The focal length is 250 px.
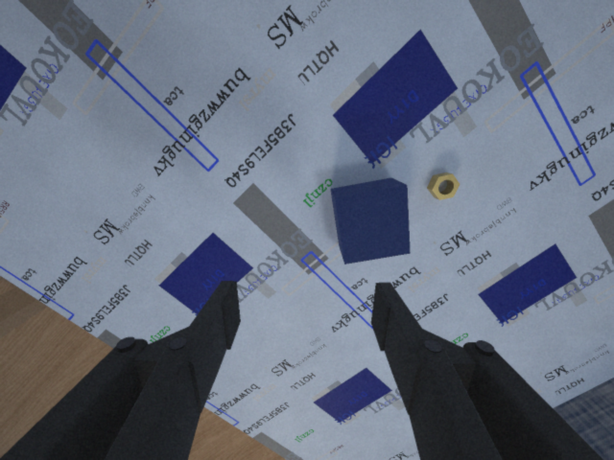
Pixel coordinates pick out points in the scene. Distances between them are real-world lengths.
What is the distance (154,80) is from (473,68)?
0.23 m

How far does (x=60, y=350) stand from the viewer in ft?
4.49

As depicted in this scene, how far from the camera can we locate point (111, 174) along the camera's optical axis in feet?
0.68

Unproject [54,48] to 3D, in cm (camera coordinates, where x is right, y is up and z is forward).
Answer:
(-17.6, 12.7, 17.7)

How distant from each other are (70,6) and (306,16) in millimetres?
157

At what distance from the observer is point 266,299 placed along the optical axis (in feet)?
0.82

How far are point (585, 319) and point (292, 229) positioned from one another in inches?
12.54

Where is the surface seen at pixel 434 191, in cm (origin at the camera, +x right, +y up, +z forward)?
(10.2, 3.1, 20.5)

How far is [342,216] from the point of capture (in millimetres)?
186

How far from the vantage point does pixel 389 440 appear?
32.7cm

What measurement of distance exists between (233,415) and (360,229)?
0.933ft

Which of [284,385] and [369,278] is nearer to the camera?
[369,278]

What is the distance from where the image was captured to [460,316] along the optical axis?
10.26 inches

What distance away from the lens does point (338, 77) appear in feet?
0.61

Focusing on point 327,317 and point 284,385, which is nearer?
point 327,317

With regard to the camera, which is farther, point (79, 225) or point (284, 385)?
point (284, 385)

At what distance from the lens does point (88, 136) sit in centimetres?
19.7
